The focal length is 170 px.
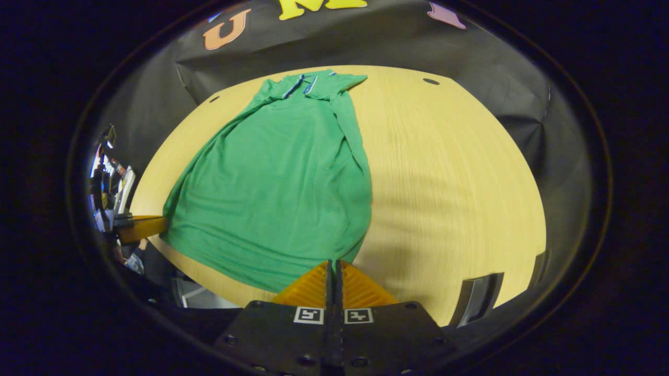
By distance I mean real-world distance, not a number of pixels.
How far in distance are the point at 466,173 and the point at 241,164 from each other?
315mm

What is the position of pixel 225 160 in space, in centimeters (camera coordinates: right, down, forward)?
(-17.5, -5.9, 21.9)

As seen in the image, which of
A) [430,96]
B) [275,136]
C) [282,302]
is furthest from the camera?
[430,96]

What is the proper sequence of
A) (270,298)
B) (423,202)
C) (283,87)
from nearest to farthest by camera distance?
1. (270,298)
2. (423,202)
3. (283,87)

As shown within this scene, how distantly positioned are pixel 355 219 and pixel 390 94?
31.1 centimetres

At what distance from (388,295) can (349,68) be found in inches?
25.10

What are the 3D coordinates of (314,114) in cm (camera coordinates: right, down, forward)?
(-3.6, -14.9, 25.2)

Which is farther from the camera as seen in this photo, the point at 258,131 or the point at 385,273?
the point at 258,131

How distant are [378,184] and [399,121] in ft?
0.463

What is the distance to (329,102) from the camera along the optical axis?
269 millimetres

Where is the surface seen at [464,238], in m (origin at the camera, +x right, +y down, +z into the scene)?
(0.139, 0.056, 0.134)

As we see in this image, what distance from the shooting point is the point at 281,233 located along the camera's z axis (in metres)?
0.158

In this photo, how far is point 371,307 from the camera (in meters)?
0.063

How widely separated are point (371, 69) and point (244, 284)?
66.1 cm

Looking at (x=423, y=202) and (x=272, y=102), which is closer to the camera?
(x=423, y=202)

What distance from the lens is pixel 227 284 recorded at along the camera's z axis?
132 mm

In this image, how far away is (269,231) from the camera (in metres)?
0.160

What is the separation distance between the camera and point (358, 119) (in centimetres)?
24.0

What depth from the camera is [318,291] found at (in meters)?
0.090

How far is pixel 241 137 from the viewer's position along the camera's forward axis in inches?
9.56

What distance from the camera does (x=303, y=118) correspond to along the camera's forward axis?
250 millimetres

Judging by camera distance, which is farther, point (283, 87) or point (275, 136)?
point (283, 87)

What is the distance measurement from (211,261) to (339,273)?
158 millimetres
